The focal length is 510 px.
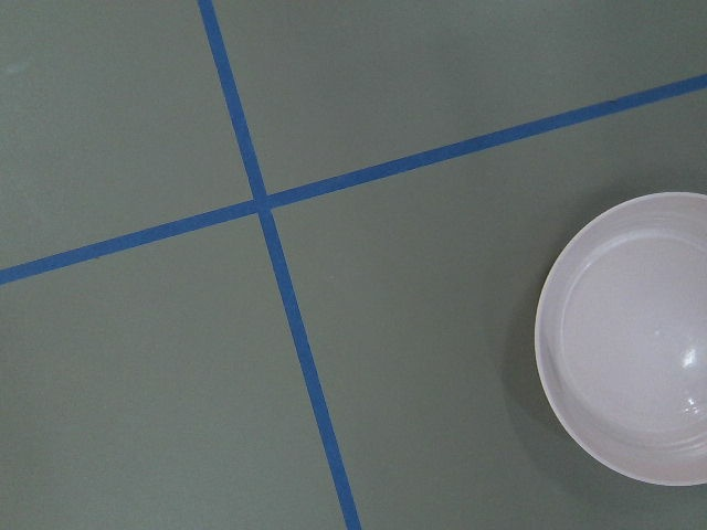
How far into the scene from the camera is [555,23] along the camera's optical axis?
38.2cm

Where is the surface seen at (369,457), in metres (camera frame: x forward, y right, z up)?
(0.375, 0.012, -0.139)

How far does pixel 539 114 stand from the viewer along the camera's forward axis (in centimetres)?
38.1

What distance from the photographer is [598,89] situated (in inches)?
15.03

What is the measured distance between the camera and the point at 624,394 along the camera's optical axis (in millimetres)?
373

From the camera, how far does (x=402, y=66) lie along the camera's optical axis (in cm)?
37.9

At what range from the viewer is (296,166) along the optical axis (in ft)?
1.236

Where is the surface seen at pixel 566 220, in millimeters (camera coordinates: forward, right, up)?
(380, 157, 35)

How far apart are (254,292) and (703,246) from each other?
1.081 feet

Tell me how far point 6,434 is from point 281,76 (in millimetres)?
329

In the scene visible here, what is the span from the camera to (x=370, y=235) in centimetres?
37.7

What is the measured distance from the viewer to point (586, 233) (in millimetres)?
355

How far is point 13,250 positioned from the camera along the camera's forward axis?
0.372 m

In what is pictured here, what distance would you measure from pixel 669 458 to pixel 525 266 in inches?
6.68

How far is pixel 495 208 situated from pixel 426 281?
7.4 cm

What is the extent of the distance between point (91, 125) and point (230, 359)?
0.654 ft

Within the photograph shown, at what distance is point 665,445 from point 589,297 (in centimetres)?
12.0

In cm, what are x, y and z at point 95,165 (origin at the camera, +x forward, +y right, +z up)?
(37.4, -18.8, 7.5)
